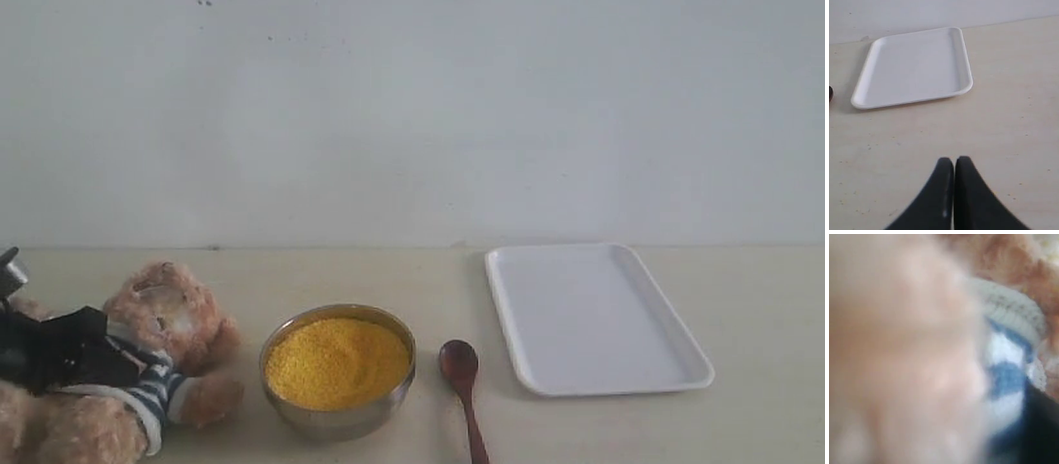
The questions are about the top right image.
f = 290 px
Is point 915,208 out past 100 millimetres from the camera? No
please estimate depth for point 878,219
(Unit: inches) Approx. 12.2 inches
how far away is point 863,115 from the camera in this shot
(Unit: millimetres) Approx. 453 millimetres
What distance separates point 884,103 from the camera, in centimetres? Approx. 45.3 centimetres
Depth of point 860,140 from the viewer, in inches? Approx. 16.1 inches
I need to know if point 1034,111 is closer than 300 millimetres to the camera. No
